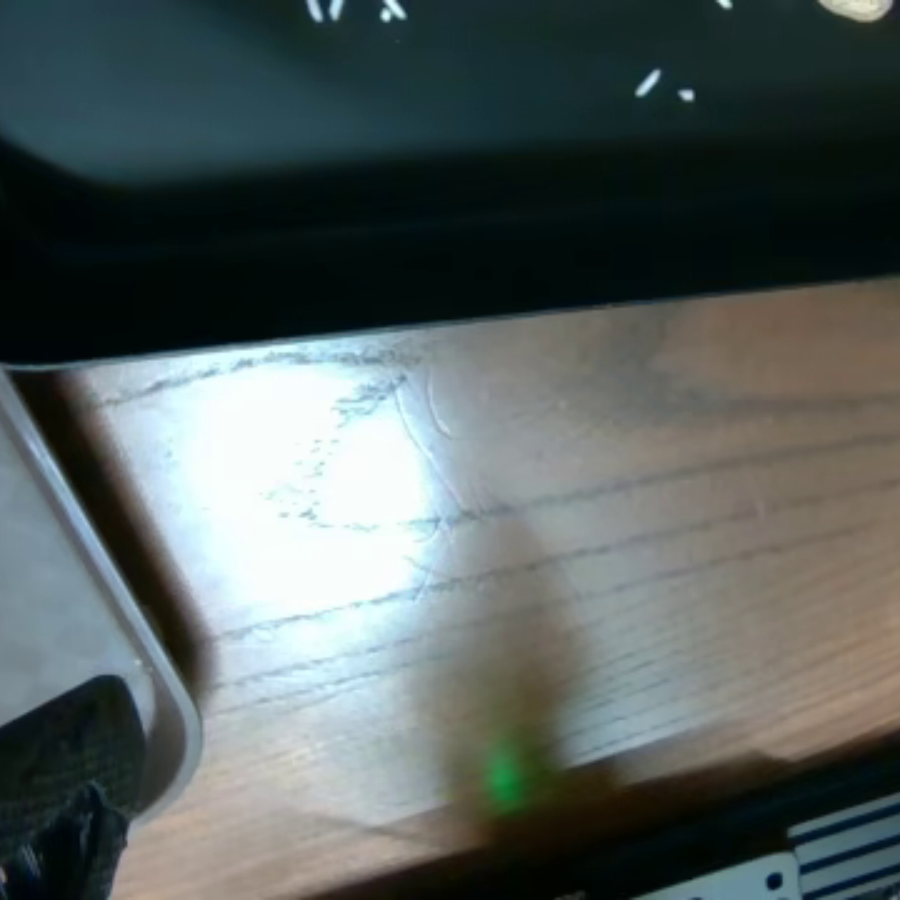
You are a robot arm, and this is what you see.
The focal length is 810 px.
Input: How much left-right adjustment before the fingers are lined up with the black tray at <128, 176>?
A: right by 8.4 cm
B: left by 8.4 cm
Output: B: left by 8.4 cm
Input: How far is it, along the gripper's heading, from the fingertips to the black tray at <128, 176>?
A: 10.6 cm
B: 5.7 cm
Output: A: 10.6 cm
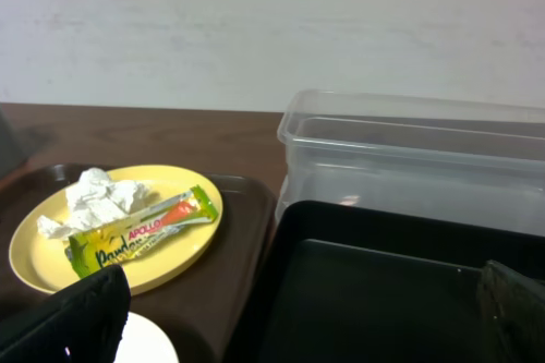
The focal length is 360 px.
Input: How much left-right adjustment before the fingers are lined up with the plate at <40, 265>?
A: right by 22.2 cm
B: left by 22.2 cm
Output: B: left by 22.2 cm
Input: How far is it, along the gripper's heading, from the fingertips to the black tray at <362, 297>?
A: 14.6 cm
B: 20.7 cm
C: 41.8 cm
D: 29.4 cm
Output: A: 14.6 cm
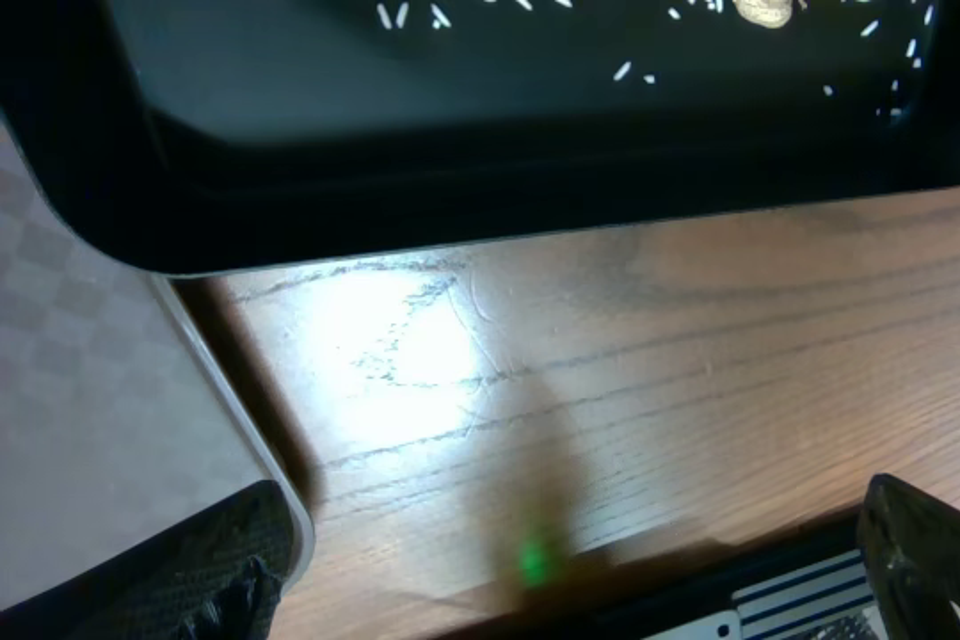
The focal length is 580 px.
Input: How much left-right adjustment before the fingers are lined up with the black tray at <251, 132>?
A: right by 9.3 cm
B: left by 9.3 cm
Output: B: left by 9.3 cm
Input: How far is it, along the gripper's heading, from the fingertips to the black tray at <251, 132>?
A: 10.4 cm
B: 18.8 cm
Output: A: 10.4 cm
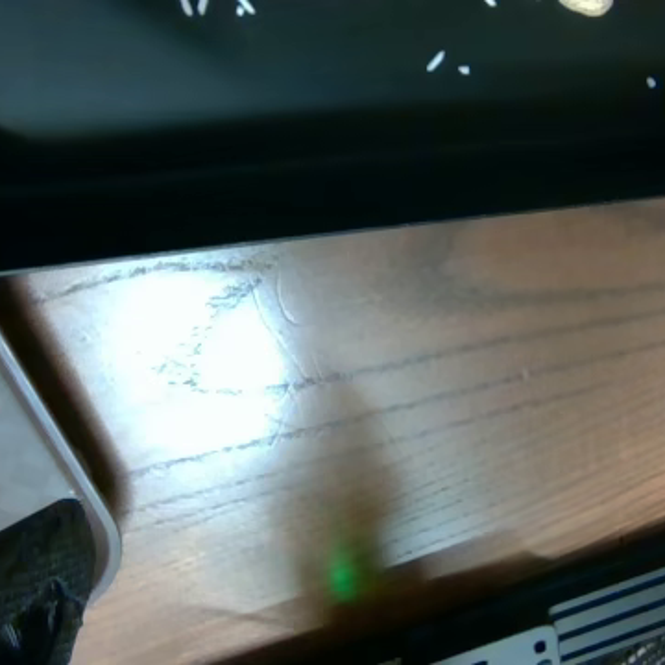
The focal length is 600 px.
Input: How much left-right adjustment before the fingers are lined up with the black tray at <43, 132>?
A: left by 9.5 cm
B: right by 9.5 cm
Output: A: left by 9.5 cm
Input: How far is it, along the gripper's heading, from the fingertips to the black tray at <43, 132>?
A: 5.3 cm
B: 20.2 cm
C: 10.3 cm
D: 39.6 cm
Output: C: 10.3 cm
